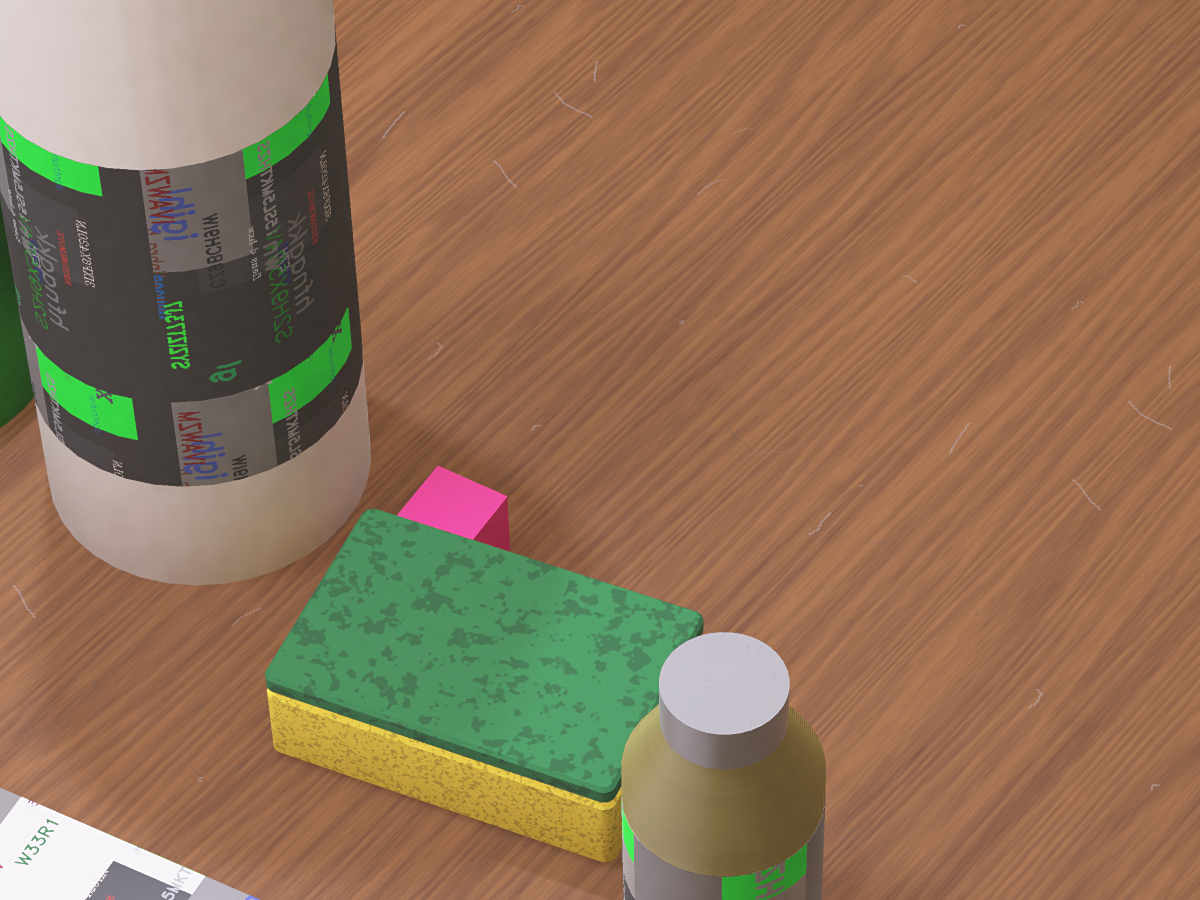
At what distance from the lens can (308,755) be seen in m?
1.099

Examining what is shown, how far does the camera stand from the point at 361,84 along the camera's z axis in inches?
50.03

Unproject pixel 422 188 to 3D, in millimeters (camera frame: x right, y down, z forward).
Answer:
(-51, -75, 1241)

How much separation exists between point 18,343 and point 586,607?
0.608ft

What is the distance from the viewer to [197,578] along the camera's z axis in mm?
1142

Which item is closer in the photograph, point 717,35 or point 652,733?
point 652,733

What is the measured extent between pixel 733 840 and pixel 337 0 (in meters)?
0.392

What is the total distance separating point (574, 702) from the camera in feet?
3.526

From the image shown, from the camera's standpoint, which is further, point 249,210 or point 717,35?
point 717,35

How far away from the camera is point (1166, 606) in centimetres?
113.3

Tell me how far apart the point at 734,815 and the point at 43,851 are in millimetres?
197

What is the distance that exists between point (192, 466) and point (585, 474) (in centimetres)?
11.7

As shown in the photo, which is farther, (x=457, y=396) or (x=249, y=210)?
(x=457, y=396)

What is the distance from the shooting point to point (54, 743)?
1.109 metres

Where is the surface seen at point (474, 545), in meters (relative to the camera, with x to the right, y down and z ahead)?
(-0.032, 0.025, 1.110)

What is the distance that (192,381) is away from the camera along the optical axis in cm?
108.4

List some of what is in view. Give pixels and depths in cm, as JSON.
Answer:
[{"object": "bottle", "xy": [723, 782], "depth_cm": 98.8}]

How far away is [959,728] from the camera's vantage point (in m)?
1.108
